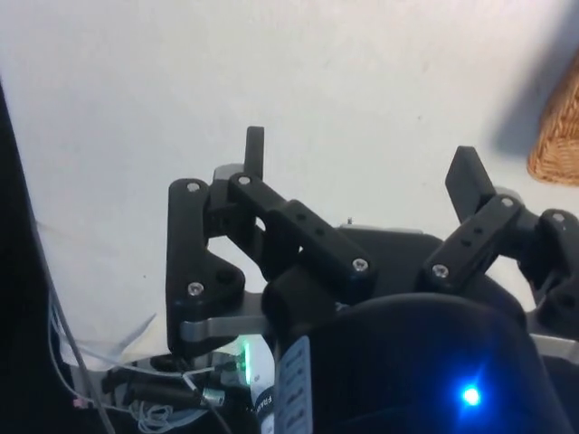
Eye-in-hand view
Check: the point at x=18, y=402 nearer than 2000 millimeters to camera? yes
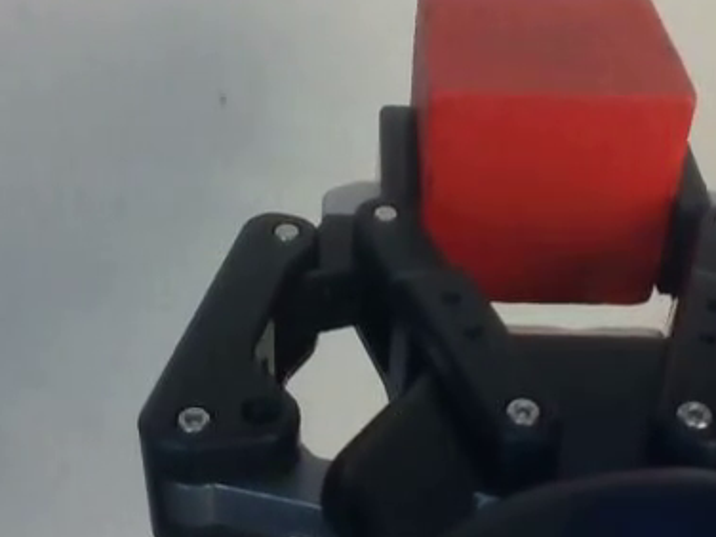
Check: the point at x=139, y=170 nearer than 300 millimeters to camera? no
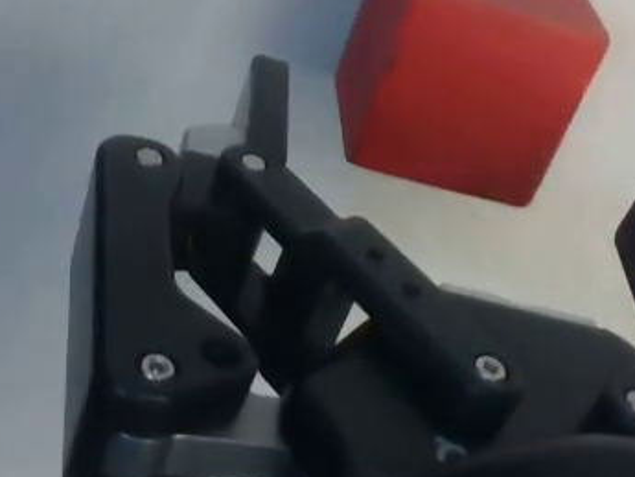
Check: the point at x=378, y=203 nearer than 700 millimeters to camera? yes
